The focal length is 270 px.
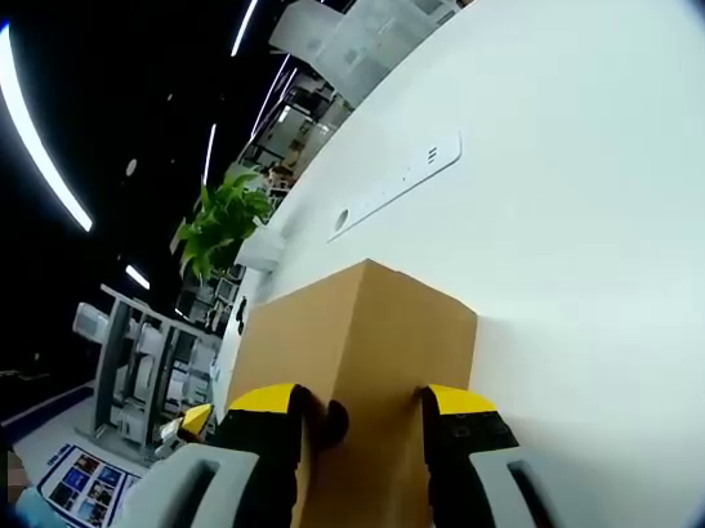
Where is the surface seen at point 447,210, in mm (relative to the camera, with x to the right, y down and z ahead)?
(96, -54, 258)

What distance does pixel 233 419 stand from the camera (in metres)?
0.078

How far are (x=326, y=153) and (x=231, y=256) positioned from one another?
51.9cm

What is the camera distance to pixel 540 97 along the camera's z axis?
18.1 centimetres

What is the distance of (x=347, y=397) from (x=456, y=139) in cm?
30.5

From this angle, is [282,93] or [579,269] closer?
[579,269]

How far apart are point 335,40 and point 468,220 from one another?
989 millimetres

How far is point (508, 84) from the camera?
22.8cm

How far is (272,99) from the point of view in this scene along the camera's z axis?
15.784 ft

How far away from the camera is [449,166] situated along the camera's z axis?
0.924 feet

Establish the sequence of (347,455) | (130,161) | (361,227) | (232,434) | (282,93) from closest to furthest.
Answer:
(232,434) < (347,455) < (361,227) < (130,161) < (282,93)

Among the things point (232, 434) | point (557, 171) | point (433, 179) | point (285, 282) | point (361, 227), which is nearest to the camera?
point (232, 434)

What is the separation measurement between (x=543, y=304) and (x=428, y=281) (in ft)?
0.386

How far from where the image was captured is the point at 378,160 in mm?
481

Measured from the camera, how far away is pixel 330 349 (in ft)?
0.371

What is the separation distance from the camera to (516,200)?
185mm

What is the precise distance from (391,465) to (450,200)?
0.241m

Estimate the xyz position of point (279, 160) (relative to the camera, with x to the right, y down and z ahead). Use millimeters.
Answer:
(-1531, -2174, 5247)

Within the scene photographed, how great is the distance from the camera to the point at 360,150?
0.606m

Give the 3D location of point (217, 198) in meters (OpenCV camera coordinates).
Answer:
(-0.405, -0.196, 0.726)

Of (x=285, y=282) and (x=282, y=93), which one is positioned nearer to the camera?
(x=285, y=282)

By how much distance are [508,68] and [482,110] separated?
0.264 feet
